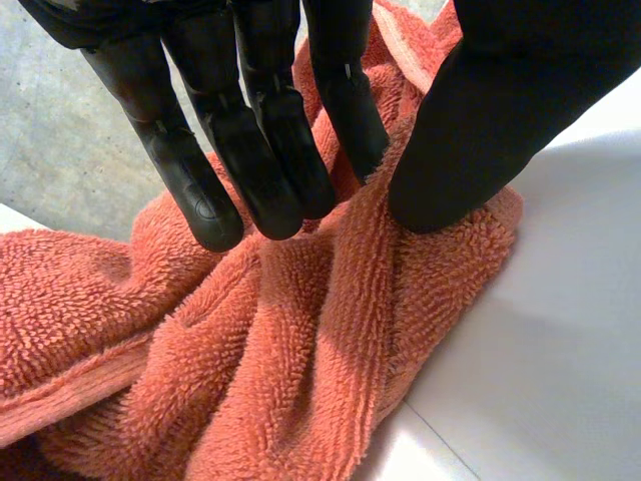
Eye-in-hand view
Query: Does the camera see the point at (24, 166) at a greater distance than the point at (111, 308)? (yes/no)
Result: yes
Query: I'm trying to tell which is farther from the camera, the point at (67, 266) or the point at (8, 219).
Result: the point at (8, 219)
Query: what depth is the point at (34, 336) at
[metres]
Result: about 0.107 m
Query: camera to the point at (27, 164) distance pls
[metres]
Result: about 0.414 m
Query: From this vantage point, how far off is the point at (143, 315) in metres?
Result: about 0.125 m
